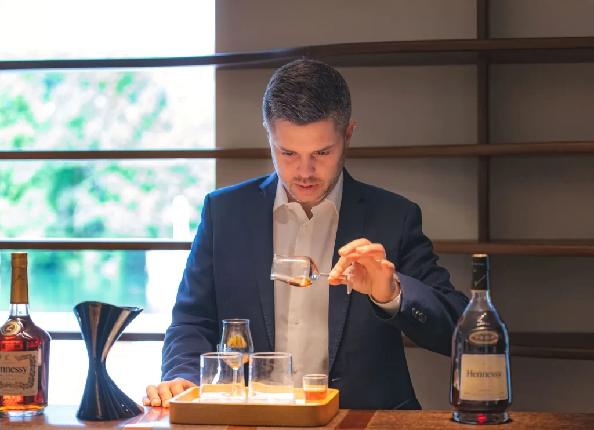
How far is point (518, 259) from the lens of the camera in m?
3.10

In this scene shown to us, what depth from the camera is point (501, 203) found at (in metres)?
3.12

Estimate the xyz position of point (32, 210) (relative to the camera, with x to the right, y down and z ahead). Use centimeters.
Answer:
(-128, -2, 349)

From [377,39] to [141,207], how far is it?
1346mm

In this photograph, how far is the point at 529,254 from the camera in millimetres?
2764

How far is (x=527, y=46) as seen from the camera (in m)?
2.73

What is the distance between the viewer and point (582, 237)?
121 inches

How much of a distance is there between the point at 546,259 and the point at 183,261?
5.34 ft

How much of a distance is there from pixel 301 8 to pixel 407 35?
0.50 metres

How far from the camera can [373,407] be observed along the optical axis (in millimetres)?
1978

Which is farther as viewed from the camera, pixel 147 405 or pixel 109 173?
pixel 109 173

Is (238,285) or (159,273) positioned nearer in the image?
(238,285)

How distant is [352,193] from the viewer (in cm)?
209

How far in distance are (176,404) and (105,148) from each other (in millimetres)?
2299

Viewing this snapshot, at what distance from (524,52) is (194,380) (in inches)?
75.0

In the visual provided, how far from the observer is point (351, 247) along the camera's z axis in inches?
56.9

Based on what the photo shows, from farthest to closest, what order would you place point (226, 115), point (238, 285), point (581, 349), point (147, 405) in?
point (226, 115) > point (581, 349) > point (238, 285) > point (147, 405)

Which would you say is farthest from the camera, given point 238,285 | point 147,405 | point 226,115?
point 226,115

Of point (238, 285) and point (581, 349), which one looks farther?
point (581, 349)

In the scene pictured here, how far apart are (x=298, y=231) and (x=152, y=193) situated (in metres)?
1.52

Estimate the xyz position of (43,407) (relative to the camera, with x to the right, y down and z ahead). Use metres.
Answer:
(-0.52, 0.39, 1.48)

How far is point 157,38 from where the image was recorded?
3.48m

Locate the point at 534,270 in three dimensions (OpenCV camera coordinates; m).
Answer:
(1.02, 0.24, 3.11)
